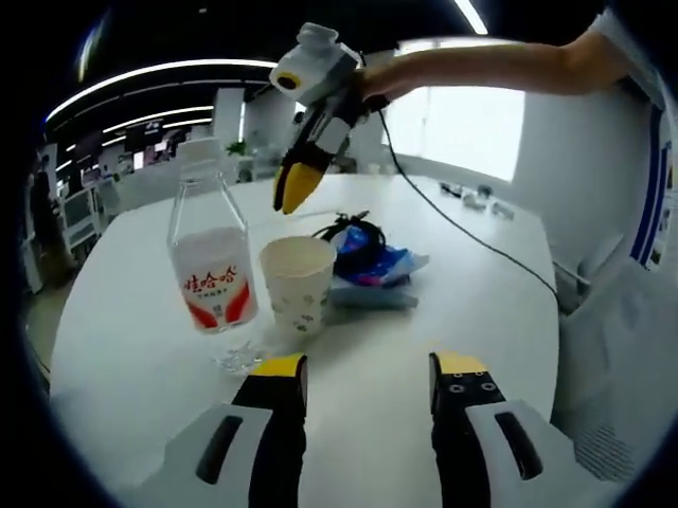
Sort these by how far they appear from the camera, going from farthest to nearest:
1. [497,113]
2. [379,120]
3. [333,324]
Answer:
[379,120] > [497,113] > [333,324]

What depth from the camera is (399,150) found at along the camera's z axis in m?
2.598

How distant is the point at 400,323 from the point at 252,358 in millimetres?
160

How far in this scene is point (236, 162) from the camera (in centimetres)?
266.8

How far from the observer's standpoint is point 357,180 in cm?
114.2

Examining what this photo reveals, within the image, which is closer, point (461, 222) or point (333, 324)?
point (333, 324)

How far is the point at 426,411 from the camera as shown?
0.148m

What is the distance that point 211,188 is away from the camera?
0.322ft

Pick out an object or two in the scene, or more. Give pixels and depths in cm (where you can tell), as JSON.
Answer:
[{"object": "white table", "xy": [466, 285], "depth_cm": 32.7}, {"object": "black cable", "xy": [356, 221]}, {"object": "paper cup", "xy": [298, 283], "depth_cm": 16.1}]

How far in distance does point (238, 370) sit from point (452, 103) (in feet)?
9.377

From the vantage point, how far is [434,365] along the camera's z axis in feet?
0.325

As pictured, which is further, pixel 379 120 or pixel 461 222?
pixel 379 120

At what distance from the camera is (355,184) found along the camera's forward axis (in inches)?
39.81

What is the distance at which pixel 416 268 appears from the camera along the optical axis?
0.294 meters

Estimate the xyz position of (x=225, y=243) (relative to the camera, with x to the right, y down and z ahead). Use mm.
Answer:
(-76, -10, 108)

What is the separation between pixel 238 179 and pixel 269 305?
3.376 m

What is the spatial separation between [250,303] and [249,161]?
3.516m

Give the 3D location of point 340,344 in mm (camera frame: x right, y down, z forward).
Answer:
(-21, 81, 207)
